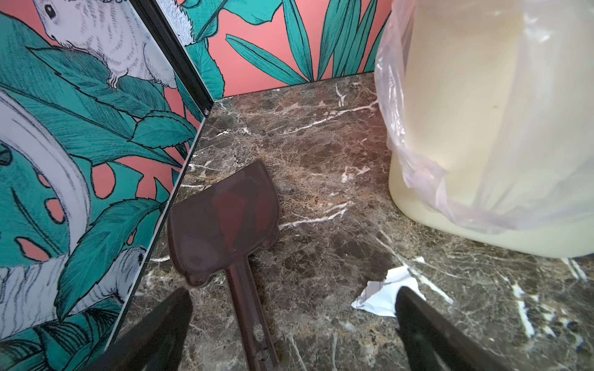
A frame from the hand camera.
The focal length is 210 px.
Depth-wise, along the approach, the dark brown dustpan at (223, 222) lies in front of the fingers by 18.3 centimetres.
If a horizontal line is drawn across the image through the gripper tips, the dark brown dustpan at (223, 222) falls above it.
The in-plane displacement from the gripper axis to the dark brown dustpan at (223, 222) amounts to 9.4 centimetres left and 9.8 centimetres down.
